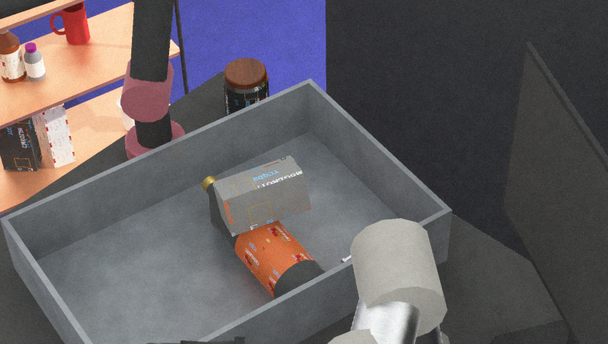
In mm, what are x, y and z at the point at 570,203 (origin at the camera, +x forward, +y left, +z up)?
(1581, -362, -42)

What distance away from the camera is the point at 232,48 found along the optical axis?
3.767 metres

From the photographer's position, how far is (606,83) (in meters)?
2.035

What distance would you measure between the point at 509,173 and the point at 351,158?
14.17 inches

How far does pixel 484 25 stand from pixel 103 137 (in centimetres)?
159.6

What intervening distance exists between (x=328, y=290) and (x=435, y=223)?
0.683 ft

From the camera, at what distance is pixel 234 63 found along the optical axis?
214.1 cm

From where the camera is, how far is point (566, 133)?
154.5 centimetres

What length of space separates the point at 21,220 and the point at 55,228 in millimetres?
72

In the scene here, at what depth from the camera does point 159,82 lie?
1.990 metres

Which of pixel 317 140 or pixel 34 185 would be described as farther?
pixel 34 185

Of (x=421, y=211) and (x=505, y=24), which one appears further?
(x=505, y=24)

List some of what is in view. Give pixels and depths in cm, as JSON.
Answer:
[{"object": "box", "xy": [262, 195], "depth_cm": 183.7}]

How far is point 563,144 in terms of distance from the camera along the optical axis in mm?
1564

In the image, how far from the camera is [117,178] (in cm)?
194.4

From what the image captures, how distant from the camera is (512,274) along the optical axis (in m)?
1.912

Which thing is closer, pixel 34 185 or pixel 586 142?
pixel 586 142

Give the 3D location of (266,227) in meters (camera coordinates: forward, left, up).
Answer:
(1.872, 0.061, -0.089)
